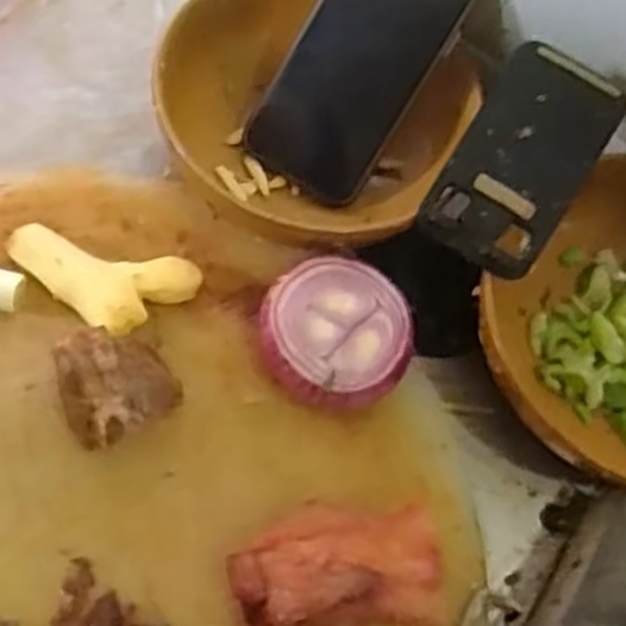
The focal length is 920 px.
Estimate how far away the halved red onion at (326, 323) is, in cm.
49.6
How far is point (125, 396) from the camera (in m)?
0.44
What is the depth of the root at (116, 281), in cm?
49.8
